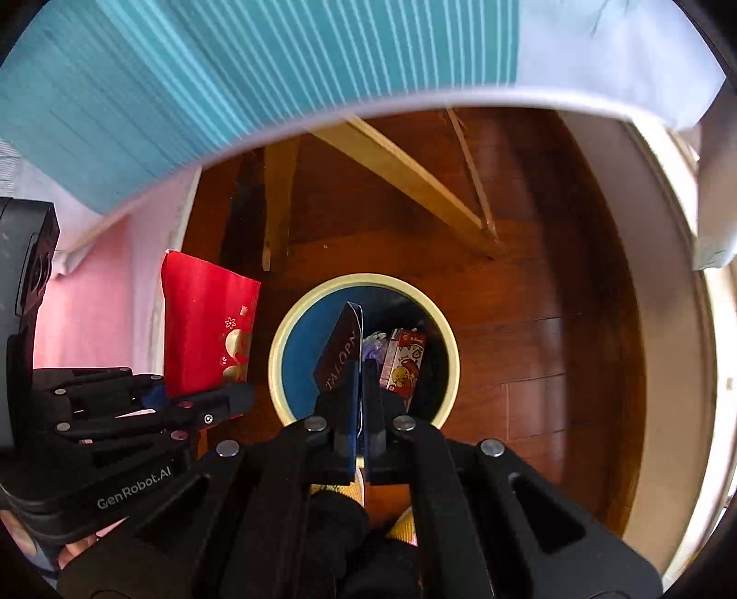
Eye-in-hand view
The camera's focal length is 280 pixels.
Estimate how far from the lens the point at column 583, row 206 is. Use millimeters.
544 millimeters
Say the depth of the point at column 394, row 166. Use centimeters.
30.3 centimeters
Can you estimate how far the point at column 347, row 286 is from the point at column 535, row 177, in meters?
0.611 meters
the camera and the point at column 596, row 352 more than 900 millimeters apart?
no
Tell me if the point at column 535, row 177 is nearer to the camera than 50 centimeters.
no
